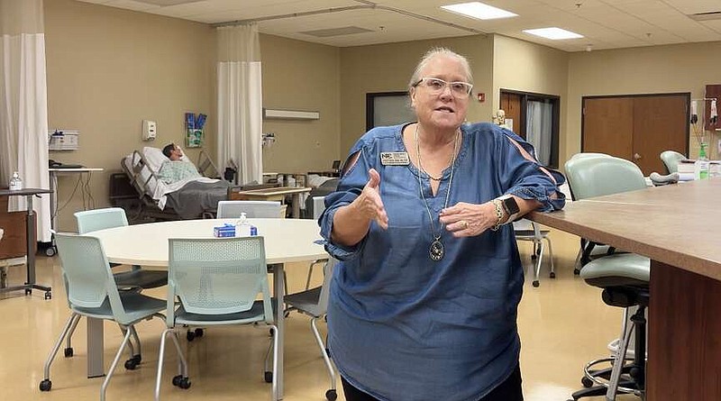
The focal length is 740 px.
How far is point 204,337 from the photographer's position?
4738 millimetres

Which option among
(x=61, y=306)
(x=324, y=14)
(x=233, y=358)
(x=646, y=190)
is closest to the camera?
(x=646, y=190)

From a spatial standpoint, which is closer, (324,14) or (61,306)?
(61,306)

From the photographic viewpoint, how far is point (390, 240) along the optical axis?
184cm

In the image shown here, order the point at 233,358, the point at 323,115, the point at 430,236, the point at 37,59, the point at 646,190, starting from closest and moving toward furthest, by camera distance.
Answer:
the point at 430,236 < the point at 646,190 < the point at 233,358 < the point at 37,59 < the point at 323,115

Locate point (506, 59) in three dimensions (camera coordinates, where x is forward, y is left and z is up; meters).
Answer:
(11.04, -2.17, 2.10)

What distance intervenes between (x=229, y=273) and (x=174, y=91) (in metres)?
6.67

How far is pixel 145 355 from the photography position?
4.36 m

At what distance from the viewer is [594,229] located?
1543 mm

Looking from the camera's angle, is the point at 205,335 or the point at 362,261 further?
the point at 205,335

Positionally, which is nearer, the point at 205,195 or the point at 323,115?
the point at 205,195

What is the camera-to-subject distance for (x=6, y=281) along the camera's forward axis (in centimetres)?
627

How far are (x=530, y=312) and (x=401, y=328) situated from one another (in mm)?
3657

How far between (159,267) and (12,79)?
15.6 ft

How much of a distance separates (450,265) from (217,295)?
5.94 feet

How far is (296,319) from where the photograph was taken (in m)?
5.21

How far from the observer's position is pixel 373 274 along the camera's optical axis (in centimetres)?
188

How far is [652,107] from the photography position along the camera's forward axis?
39.9 ft

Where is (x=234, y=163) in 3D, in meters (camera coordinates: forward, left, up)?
(9.72, 1.65, 0.49)

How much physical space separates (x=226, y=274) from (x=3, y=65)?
521 centimetres

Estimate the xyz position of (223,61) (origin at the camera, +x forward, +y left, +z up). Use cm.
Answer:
(959, 177, 180)

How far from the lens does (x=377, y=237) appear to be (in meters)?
1.85

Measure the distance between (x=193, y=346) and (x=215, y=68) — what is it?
242 inches
